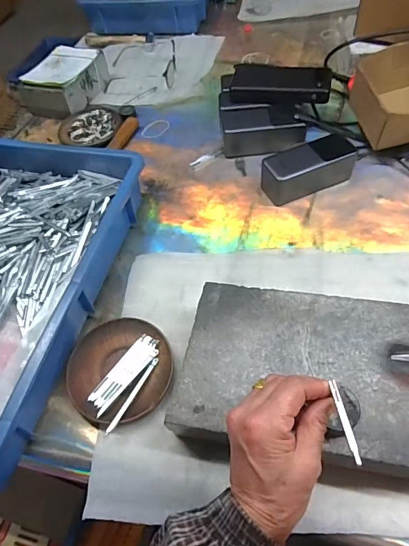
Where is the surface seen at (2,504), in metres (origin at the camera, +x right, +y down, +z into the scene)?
(-0.316, 0.361, 0.614)

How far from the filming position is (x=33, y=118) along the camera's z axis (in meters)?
0.738

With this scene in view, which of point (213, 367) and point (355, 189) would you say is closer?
point (213, 367)

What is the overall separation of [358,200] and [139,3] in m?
0.675

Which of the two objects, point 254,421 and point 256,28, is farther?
point 256,28

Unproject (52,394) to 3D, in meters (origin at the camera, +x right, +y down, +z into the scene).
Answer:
(-0.165, 0.132, 0.429)

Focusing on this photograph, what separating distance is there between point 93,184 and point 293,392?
420 mm

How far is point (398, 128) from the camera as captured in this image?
53.6 cm

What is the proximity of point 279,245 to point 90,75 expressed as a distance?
1.662 feet

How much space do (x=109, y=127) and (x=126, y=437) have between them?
52.1cm

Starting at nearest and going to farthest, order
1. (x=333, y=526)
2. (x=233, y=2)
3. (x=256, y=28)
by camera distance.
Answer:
(x=333, y=526) < (x=256, y=28) < (x=233, y=2)

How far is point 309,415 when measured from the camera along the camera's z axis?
0.287m

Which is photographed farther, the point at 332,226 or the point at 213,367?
the point at 332,226

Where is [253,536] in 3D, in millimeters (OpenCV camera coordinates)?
(32, 169, 253)

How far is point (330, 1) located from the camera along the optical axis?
0.920 meters

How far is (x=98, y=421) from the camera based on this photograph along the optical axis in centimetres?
39.7

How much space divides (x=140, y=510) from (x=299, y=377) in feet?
0.710

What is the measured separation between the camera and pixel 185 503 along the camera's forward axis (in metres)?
0.368

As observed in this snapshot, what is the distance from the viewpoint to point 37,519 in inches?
23.60

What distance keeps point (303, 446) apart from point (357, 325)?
15.3cm

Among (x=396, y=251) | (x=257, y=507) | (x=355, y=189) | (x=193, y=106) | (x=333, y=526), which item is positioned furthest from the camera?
(x=193, y=106)

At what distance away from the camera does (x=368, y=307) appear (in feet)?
1.298

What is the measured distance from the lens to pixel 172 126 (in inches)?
27.10
